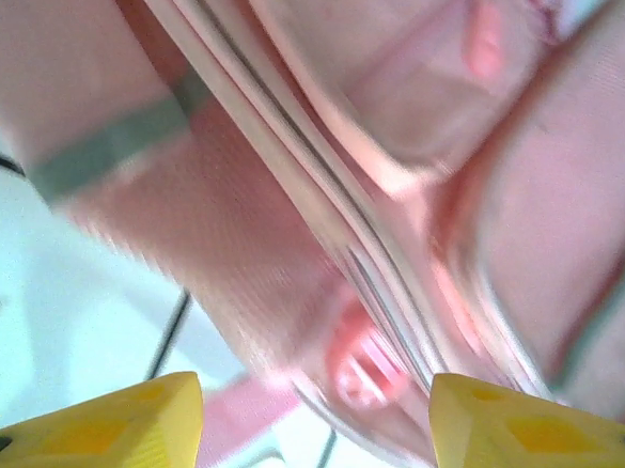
Where along the depth axis is the spot at pixel <497, 93>, counting from the camera?
a. 16 centimeters b. 25 centimeters
a.

For the log: distance between the spot at pixel <290, 424> and the spot at pixel <619, 94>?
a. 38 centimeters b. 13 centimeters c. 22 centimeters
c.

Tell me the distance from the viewpoint to the spot at pixel <290, 424>.
a. 92 centimeters b. 20 centimeters c. 43 centimeters
b.

